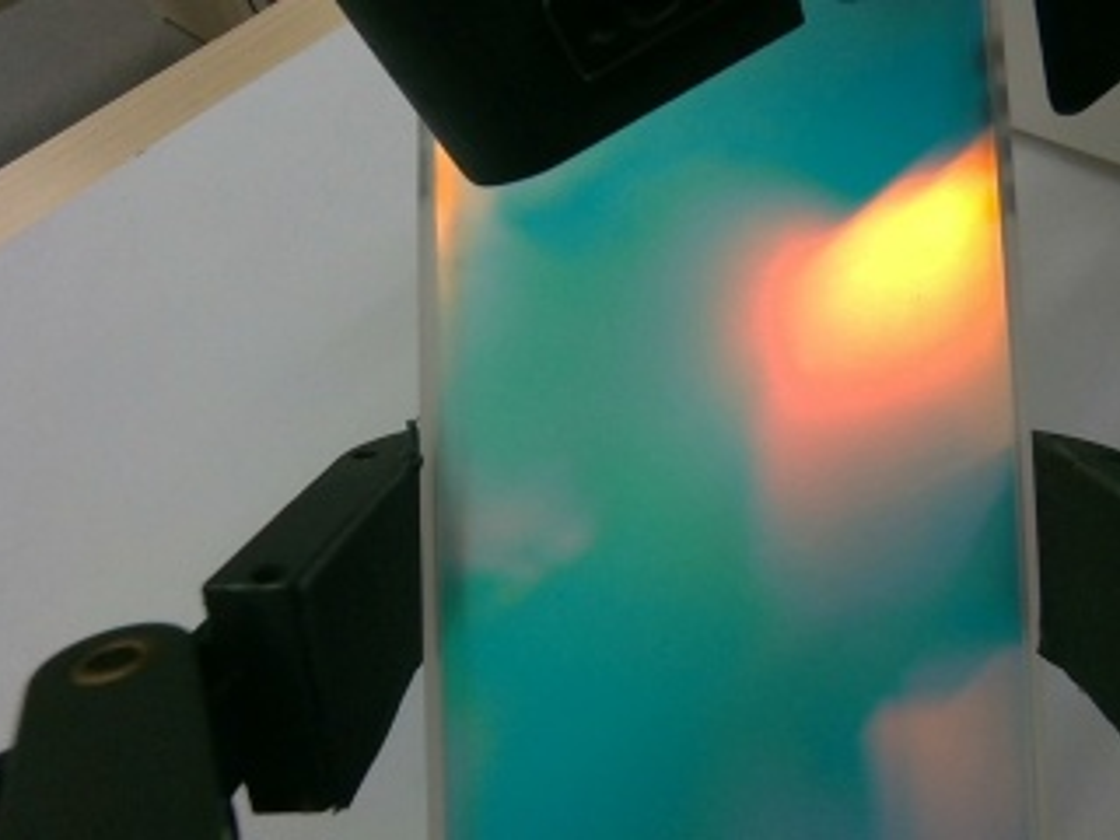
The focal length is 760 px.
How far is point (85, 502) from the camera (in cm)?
22.6
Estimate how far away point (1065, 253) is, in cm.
23.7
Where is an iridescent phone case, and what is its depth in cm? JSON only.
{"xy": [722, 516], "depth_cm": 8.0}
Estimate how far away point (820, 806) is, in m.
0.080
